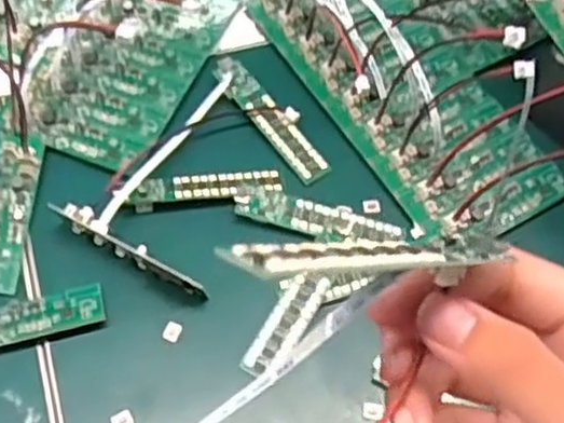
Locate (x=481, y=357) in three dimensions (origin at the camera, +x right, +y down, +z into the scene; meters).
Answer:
(0.049, 0.036, 0.196)

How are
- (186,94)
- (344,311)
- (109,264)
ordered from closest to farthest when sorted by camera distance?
(344,311) < (109,264) < (186,94)

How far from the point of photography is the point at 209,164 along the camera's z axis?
403 millimetres

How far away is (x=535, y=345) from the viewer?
195mm

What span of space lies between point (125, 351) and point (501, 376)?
0.204 metres

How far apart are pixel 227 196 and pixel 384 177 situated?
8.2 cm

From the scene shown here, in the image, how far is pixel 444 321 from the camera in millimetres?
202

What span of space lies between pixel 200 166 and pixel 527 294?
22.0 centimetres

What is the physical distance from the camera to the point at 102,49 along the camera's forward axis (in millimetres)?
432

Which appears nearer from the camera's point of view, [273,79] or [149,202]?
[149,202]

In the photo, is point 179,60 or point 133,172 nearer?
point 133,172

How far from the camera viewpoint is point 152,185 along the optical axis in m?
0.389

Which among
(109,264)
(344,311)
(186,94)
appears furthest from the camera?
(186,94)

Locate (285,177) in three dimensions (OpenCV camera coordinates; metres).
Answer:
(0.002, -0.017, 0.404)

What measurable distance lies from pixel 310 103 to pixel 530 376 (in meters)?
0.257

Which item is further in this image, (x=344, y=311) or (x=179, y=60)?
(x=179, y=60)

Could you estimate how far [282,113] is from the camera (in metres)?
0.415

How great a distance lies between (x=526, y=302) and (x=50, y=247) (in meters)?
0.240

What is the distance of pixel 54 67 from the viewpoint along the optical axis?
421 mm

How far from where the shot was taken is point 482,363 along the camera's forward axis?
7.69 inches

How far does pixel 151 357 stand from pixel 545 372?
0.671 ft

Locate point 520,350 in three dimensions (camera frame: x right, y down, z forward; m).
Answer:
(0.059, 0.034, 0.195)

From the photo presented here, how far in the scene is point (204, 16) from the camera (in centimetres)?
45.1
